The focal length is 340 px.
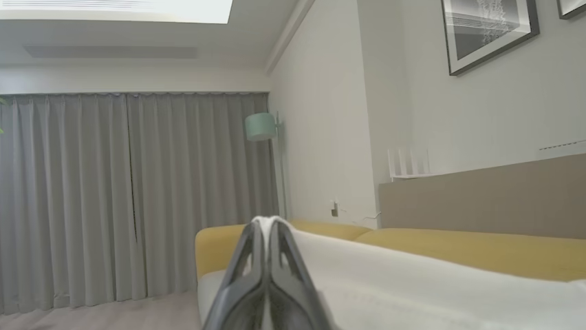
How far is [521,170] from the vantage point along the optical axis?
108.5 cm

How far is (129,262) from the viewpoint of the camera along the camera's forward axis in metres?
3.059

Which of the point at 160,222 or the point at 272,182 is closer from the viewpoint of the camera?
the point at 160,222

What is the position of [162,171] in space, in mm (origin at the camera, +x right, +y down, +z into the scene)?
(-1314, 60, 3310)

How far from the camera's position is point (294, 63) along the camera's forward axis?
2.967 metres

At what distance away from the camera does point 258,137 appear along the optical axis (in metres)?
3.228

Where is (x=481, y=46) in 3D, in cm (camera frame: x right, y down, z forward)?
(78.2, -48.8, 150.8)

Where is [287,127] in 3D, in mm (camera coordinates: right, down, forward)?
(-59, -347, 3210)

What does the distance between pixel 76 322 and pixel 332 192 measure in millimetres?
2221

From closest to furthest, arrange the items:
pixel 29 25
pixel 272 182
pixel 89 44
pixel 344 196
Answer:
pixel 344 196, pixel 29 25, pixel 89 44, pixel 272 182

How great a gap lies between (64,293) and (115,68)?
7.339 feet

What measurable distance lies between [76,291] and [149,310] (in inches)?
33.37

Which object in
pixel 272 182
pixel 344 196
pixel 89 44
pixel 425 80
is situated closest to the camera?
pixel 425 80

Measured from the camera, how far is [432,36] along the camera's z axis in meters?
1.813

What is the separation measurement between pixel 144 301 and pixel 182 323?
0.875 m

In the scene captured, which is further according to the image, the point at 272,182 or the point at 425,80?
the point at 272,182

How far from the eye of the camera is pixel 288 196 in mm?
3246

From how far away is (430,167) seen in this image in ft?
6.053

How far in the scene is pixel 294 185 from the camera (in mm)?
3073

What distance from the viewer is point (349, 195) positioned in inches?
82.30

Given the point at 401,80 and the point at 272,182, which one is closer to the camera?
the point at 401,80

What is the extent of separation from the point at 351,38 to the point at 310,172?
1.045 metres

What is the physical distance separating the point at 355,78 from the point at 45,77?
2.947 m
